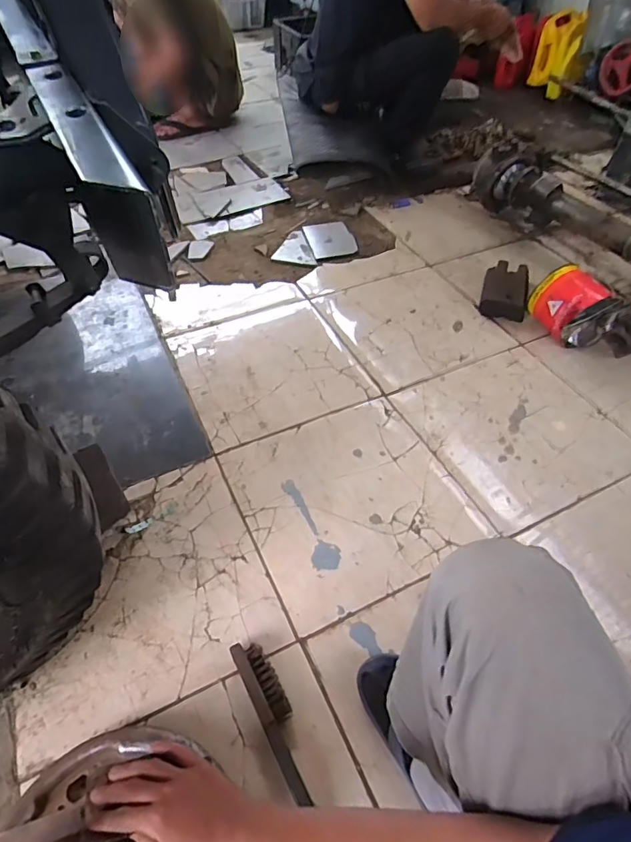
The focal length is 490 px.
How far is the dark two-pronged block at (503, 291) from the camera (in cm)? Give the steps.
Edge pixels: (503, 260), (503, 319)
Real span ≈ 16.3 cm
Span in pixels = 319 - 260 = 59 px
Depth = focal length * real span / span in pixels = 490 * 16.3 / 59 = 135.4 cm
